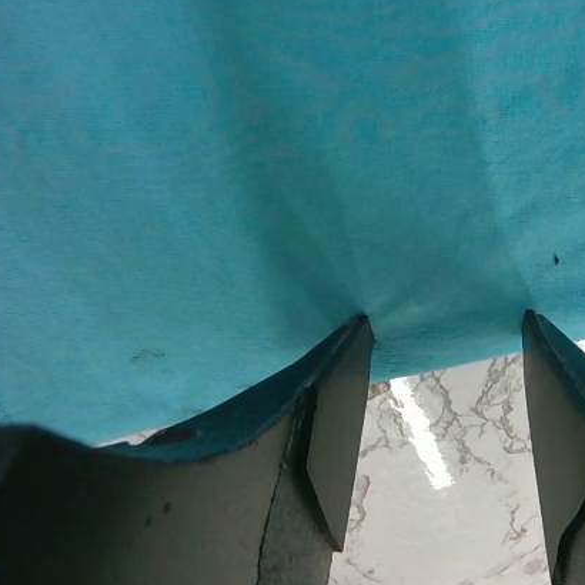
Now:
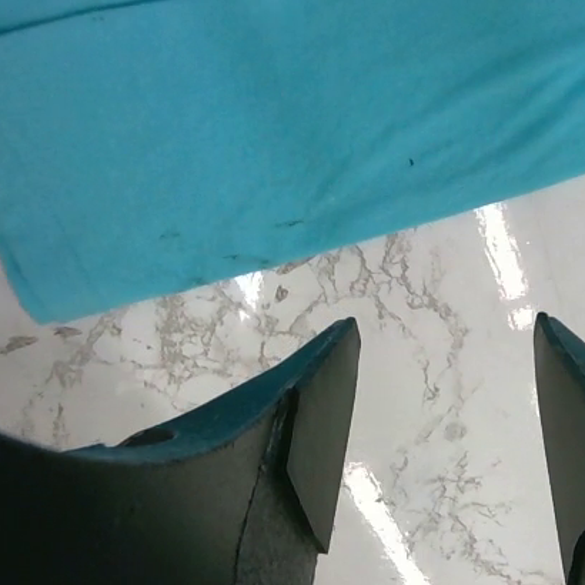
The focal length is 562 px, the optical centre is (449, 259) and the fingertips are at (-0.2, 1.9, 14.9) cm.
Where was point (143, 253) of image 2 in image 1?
[106, 381]
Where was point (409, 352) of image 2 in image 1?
[495, 496]
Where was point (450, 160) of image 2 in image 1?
out of view
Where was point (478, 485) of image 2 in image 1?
out of view
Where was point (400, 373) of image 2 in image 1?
[480, 514]
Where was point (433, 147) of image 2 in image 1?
out of view
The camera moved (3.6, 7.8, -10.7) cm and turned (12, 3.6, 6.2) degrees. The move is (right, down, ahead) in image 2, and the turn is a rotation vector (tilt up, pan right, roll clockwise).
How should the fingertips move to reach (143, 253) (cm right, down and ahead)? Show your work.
Match in image 1: (106, 381)
Lens distortion: small
With the camera's turn undone = (106, 381) rotated by (-12, -3.6, -6.2) degrees = (49, 565)
Parallax in y = 565 − 253 = 312 px
Pixels from centre = 565 − 259 = 306 px
Depth = (focal length × move down − pixels from centre × move ahead) ÷ parallax = (562 × 7.8 − 306 × (-10.7)) ÷ 312 = (4383.6 − (-3274.2)) ÷ 312 = 7657.8 ÷ 312 = 24.5 cm
Right of the camera ≈ -13.5 cm
Down from the camera ≈ -0.3 cm
From the fingertips = (right, down, depth) − fingertips = (-13.5, -0.3, 24.5) − (-0.2, 1.9, 14.9) = (-13.3, -2.2, 9.6) cm
Is that point where the fingertips would close? no
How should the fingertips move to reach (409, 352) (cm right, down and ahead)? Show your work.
Match in image 1: (495, 496)
Lens distortion: small
With the camera's turn undone = (495, 496) rotated by (-12, -3.6, -6.2) degrees = (498, 643)
Parallax in y = 643 − 352 = 291 px
Pixels from centre = 643 − 259 = 384 px
Depth = (focal length × move down − pixels from centre × move ahead) ÷ parallax = (562 × 7.8 − 384 × (-10.7)) ÷ 291 = (4383.6 − (-4108.8)) ÷ 291 = 8492.4 ÷ 291 = 29.2 cm
Right of the camera = (x − centre x) × depth ÷ focal length = (409 − 449) × 29.2 ÷ 562 = -2.1 cm
Down from the camera = (y − centre y) × depth ÷ focal length = (352 − 259) × 29.2 ÷ 562 = 4.8 cm
From the fingertips = (right, down, depth) − fingertips = (-2.1, 4.8, 29.2) − (-0.2, 1.9, 14.9) = (-1.9, 2.9, 14.3) cm
Is that point where the fingertips would close? no
